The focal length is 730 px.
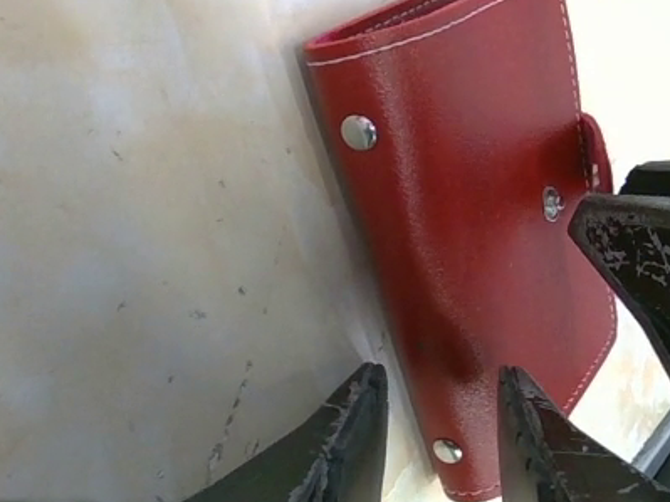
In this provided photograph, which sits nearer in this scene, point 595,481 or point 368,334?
point 595,481

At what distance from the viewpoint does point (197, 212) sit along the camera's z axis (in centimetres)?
12.2

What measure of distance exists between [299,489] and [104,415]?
4.1cm

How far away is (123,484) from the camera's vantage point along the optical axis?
113mm

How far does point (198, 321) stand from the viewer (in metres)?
0.12

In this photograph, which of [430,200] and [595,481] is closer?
[595,481]

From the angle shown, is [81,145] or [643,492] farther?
[81,145]

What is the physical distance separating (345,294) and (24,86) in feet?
0.23

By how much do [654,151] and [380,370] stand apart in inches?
7.32

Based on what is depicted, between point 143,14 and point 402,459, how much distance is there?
10.4 centimetres

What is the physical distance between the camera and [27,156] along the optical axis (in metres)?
0.10

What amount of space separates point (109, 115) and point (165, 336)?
0.113 feet

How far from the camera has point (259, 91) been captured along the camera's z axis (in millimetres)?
131

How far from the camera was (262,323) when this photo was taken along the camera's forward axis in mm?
133

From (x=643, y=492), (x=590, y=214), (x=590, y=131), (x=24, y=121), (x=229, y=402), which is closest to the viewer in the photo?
(x=643, y=492)

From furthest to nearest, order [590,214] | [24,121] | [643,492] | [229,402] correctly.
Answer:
[590,214]
[229,402]
[24,121]
[643,492]

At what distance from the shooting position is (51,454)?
0.10 m

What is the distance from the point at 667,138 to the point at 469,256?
0.594 feet

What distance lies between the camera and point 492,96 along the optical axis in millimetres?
150

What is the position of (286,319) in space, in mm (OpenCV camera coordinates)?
(-9, 13, 136)

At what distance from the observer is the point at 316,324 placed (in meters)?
0.14

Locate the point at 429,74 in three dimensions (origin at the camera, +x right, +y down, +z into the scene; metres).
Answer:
(0.018, -0.033, 0.135)

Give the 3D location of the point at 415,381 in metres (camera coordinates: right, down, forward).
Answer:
(0.017, 0.028, 0.153)
